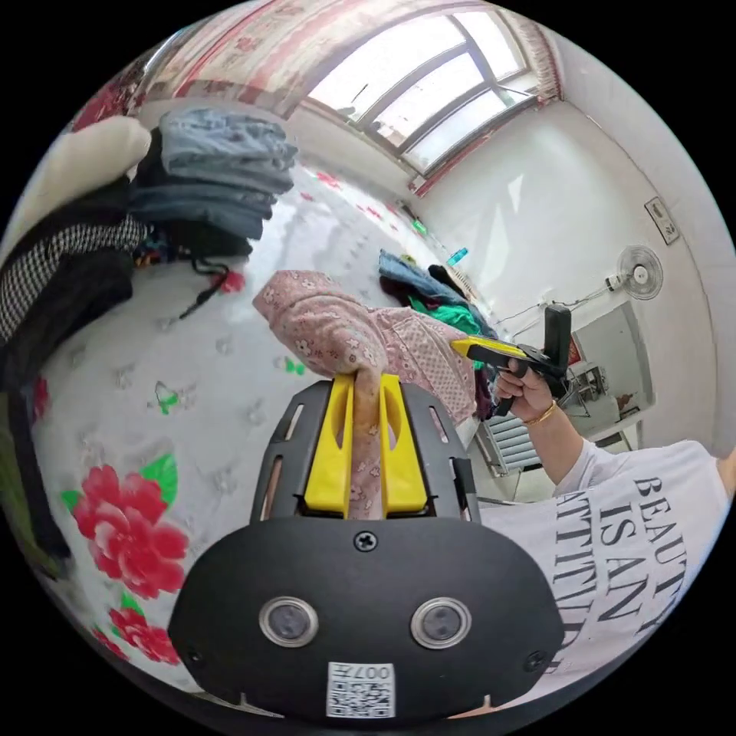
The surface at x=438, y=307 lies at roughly 67.9cm from the camera.
